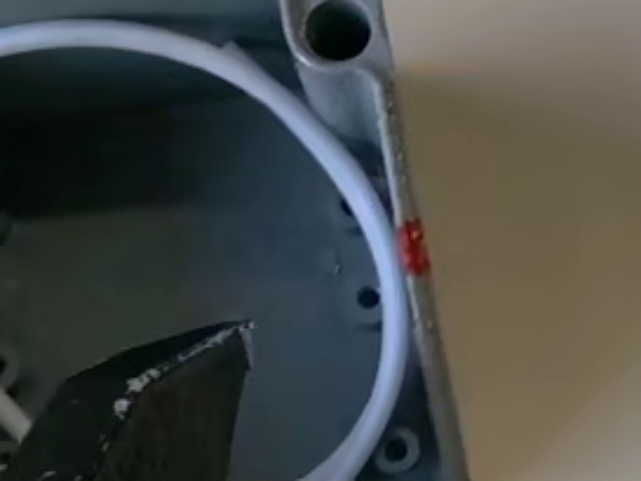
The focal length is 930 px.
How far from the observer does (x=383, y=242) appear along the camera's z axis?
11.7 centimetres

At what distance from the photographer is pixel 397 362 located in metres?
0.118

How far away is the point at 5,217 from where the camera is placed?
0.148 metres

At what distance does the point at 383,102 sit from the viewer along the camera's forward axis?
11.4cm

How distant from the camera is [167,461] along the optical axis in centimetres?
7.9

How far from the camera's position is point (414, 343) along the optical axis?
0.119 m

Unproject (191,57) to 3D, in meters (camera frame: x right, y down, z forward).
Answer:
(-0.016, -0.023, 0.125)

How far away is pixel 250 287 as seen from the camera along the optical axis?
141 millimetres

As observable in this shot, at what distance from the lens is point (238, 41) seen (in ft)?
0.427

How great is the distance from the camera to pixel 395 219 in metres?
0.116

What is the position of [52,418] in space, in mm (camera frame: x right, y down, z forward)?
(-21, 14, 76)
